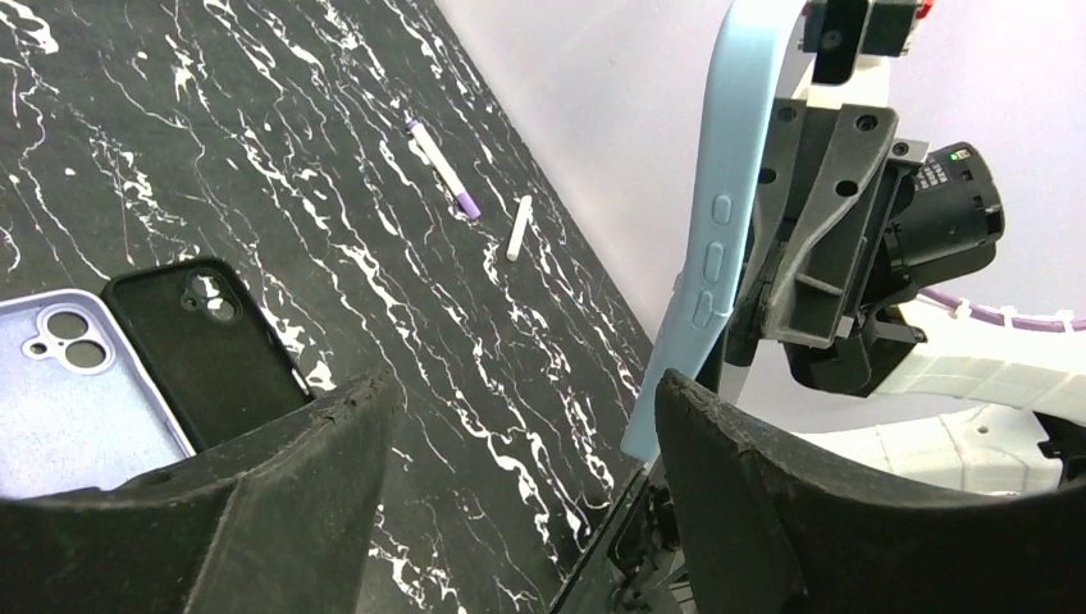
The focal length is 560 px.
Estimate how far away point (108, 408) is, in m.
0.272
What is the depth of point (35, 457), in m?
0.244
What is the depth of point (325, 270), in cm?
42.0
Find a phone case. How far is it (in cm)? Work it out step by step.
Location: (217, 358)
Edges: (151, 376), (260, 310)
Size in the image = sqrt((260 - 151)^2 + (376 - 310)^2) = 127 px
Real size: about 7.6 cm
Depth = focal length * real size / size in the image = 560 * 7.6 / 127 = 33.5 cm
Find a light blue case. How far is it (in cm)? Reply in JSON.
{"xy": [752, 32], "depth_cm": 9.5}
